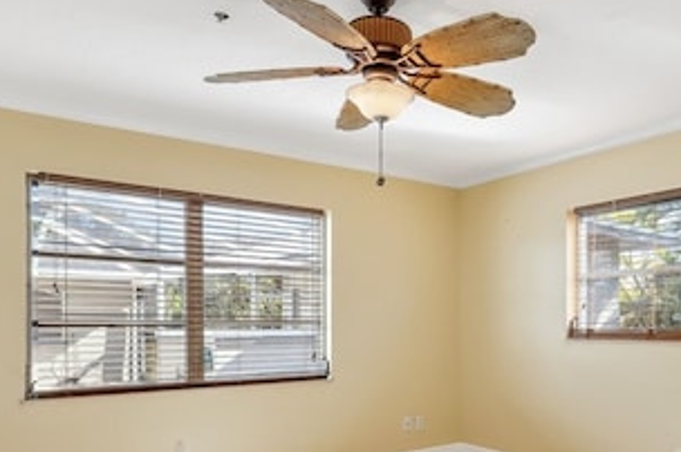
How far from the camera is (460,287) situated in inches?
223

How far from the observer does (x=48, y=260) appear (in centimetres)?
425

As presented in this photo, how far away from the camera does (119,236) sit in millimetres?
4448

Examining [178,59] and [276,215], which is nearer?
[178,59]

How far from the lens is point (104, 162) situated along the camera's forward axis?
4455 mm

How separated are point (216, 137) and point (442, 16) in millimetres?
2338

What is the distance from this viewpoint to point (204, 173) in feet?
15.6

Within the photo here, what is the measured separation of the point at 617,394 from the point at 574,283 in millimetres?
938

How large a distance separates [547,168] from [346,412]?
101 inches

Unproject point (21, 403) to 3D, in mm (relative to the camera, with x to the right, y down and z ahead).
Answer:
(-1833, 1085, 4018)

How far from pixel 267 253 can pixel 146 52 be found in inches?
72.6

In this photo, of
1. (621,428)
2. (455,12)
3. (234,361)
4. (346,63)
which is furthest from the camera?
(234,361)

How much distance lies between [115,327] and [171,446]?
865mm

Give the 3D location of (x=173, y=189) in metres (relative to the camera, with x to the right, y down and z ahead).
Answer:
(-1.07, -0.21, 4.62)

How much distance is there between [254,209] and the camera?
4.91 meters

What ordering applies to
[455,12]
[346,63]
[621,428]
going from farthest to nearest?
[621,428] → [346,63] → [455,12]

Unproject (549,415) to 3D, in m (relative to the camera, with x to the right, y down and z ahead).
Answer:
(1.65, 1.49, 4.57)

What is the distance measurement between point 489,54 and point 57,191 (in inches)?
118

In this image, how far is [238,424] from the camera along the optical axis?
455 cm

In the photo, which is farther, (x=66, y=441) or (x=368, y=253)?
(x=368, y=253)

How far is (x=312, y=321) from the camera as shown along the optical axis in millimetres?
5031

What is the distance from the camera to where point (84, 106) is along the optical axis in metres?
4.28

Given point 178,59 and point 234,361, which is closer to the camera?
point 178,59
